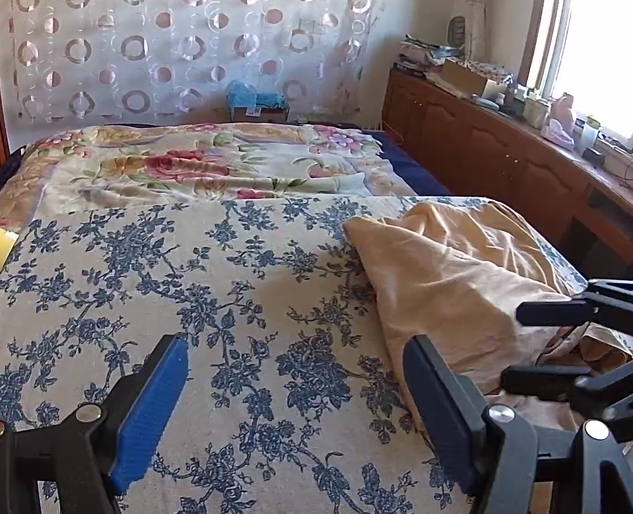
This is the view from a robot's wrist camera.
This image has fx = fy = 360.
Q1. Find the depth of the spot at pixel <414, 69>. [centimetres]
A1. About 193.9 centimetres.

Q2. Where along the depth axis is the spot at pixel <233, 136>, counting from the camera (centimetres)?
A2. About 122.5 centimetres.

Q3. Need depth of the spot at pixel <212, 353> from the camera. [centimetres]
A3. Around 23.6 centimetres.

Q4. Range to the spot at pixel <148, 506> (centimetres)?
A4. Looks like 14.0 centimetres.

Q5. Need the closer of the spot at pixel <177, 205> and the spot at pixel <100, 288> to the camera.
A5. The nearer one is the spot at pixel <100, 288>.

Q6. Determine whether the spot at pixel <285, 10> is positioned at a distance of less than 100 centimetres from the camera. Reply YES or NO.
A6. NO

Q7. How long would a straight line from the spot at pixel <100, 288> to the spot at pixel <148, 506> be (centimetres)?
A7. About 18.4 centimetres, straight-line.

